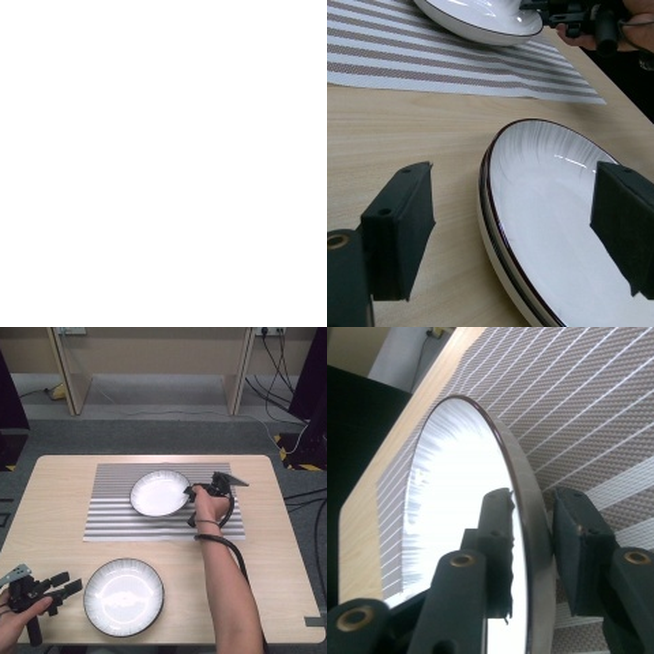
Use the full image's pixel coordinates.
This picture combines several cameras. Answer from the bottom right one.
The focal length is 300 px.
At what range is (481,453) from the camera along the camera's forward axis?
0.20 metres

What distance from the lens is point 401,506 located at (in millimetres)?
326

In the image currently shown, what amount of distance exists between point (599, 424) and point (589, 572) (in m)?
0.09

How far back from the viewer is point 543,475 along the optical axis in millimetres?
165

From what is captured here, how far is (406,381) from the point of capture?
6.213 ft

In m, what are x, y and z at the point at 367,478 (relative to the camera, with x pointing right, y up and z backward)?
(-0.180, 0.017, -0.441)

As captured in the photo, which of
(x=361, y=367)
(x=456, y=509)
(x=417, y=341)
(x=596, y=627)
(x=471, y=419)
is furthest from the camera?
(x=417, y=341)

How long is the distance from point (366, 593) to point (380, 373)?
5.592ft

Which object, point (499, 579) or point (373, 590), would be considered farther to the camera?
point (373, 590)

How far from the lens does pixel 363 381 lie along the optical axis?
1.19m

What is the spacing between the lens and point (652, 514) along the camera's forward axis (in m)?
0.12

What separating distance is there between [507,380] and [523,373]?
16mm

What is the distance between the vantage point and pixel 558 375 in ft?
0.54

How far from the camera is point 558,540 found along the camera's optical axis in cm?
9.2

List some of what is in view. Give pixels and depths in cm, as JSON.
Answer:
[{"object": "plate", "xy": [449, 496], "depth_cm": 22.5}]

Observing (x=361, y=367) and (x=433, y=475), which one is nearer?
(x=433, y=475)

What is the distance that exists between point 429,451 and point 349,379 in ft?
3.76

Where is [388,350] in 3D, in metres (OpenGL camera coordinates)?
(-0.600, 0.830, -1.780)
